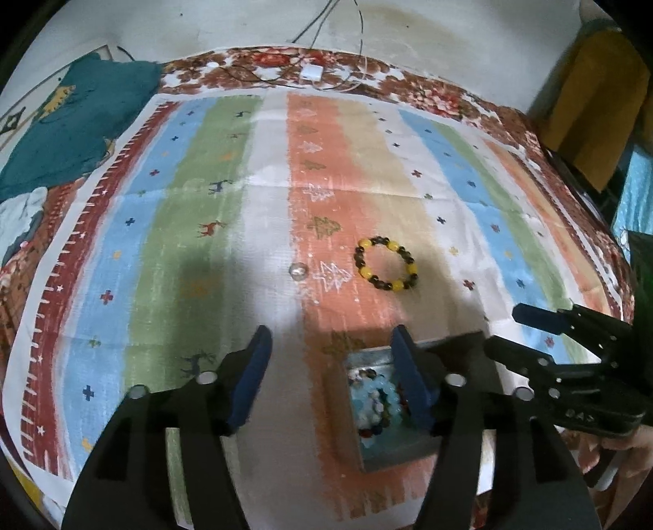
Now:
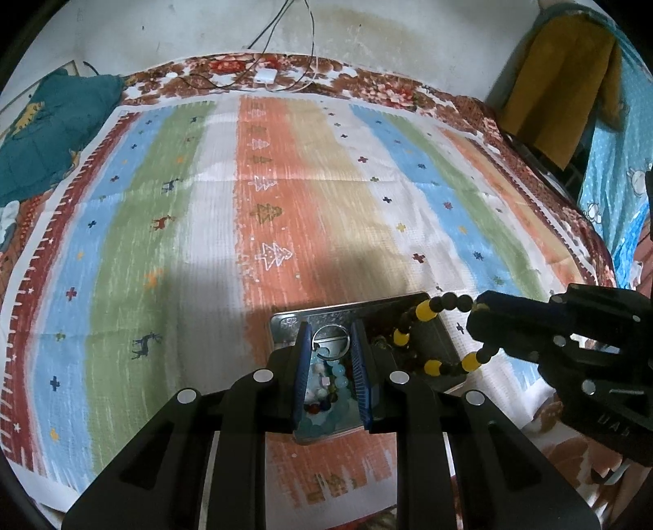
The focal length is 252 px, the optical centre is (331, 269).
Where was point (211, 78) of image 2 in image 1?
[255, 71]
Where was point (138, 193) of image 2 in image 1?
[181, 192]
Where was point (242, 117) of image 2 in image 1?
[291, 116]
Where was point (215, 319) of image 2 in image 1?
[272, 340]
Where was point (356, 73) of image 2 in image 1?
[403, 76]
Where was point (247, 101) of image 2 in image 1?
[295, 99]
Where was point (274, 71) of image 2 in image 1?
[320, 68]
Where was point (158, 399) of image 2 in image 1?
hidden
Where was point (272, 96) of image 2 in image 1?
[320, 95]
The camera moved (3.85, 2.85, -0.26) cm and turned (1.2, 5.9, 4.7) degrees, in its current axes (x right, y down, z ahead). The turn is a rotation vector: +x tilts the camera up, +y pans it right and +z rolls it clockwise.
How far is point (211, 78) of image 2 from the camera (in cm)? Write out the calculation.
In image 1: (255, 71)
Lens distortion: too large to triangulate
Depth by eye ≈ 57.4 cm
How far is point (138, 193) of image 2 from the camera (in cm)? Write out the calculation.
In image 1: (181, 192)
Lens distortion: too large to triangulate
Depth by eye ≈ 28.0 cm
